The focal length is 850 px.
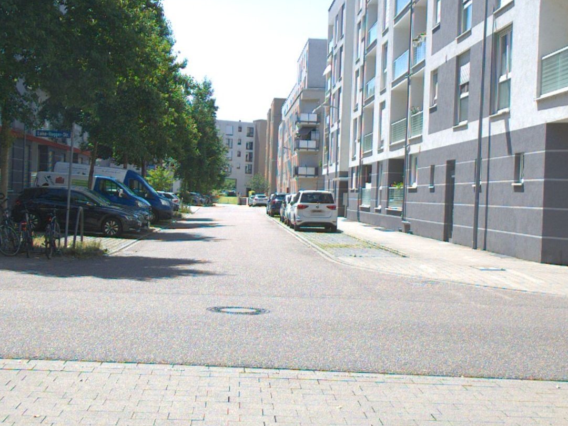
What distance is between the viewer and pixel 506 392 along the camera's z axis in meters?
6.77

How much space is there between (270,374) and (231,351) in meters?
0.95

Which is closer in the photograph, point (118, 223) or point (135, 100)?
point (118, 223)

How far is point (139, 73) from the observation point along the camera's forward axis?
2093cm

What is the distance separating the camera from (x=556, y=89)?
63.8 feet

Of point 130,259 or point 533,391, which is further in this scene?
point 130,259

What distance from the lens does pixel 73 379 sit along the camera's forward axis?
6577mm

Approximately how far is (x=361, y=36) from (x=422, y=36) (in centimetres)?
1731

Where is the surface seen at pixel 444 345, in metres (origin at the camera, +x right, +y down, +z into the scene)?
(1.60, 1.26, 8.57)

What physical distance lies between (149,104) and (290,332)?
78.6 ft

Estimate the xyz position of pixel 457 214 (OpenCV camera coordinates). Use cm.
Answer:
(560, 5, 2755)

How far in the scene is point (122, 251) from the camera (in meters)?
22.5

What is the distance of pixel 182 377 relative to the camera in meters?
6.77

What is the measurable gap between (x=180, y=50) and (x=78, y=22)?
2503 cm

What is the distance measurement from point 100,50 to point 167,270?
22.9 feet

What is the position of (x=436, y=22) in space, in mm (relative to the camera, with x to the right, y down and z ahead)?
(5693, -6777, 31774)

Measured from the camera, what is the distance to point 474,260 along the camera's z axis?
1988 cm

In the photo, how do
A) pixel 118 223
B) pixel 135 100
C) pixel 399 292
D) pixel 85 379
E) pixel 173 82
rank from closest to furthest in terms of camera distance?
pixel 85 379 → pixel 399 292 → pixel 118 223 → pixel 135 100 → pixel 173 82

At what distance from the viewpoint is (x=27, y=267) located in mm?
16289

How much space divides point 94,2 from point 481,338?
14229 mm

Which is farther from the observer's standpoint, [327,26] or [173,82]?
[327,26]

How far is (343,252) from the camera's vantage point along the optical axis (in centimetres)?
2187

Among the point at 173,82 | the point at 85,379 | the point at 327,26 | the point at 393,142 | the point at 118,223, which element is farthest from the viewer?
the point at 327,26
